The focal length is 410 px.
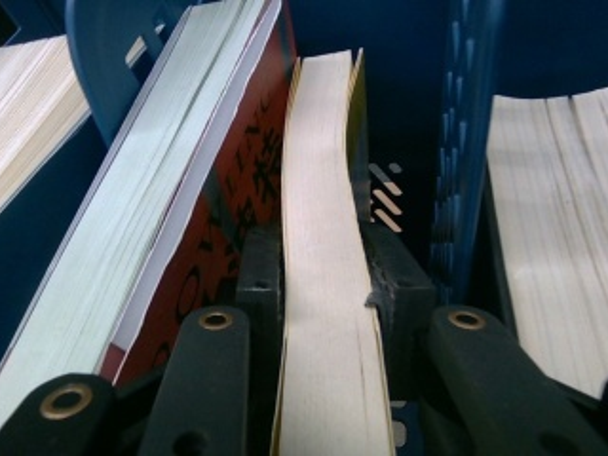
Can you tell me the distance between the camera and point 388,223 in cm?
26.1

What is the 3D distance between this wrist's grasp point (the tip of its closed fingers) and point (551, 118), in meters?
0.08

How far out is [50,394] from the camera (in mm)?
53

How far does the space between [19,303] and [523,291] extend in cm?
12.3

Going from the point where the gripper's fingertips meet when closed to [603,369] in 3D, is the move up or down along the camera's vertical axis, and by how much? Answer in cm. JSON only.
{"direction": "down", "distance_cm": 1.9}

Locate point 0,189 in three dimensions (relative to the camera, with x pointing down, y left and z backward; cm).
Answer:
(-1.0, 7.5, -9.6)

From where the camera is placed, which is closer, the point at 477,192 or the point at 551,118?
the point at 477,192

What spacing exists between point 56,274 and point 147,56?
6.6cm

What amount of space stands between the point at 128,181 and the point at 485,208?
8.5cm

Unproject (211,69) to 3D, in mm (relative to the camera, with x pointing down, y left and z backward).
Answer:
(-41, 24, -106)

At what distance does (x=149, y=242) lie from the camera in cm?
7.7

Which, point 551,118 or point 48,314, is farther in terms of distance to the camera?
point 551,118

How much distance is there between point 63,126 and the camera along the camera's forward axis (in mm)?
106

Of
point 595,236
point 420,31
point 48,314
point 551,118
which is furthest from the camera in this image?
point 420,31

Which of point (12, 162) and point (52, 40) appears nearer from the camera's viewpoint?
point (12, 162)

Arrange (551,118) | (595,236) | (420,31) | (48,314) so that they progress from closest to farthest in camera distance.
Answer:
1. (48,314)
2. (595,236)
3. (551,118)
4. (420,31)

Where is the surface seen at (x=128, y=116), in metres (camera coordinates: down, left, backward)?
(-0.028, 0.044, -0.099)

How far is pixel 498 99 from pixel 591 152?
0.03m

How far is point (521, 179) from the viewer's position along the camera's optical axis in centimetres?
11.1

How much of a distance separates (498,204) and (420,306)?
5.0 cm

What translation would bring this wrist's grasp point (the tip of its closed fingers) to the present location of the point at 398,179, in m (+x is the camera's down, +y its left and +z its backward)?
(-0.035, -0.048, -0.113)

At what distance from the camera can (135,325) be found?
6.5 centimetres

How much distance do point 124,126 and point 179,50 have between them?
0.03 metres

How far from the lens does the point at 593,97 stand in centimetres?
12.2

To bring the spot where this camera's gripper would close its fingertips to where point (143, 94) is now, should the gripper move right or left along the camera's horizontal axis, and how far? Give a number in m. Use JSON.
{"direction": "left", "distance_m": 0.044}

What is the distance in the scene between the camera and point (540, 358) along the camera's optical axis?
0.09 meters

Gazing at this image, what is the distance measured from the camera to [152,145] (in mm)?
92
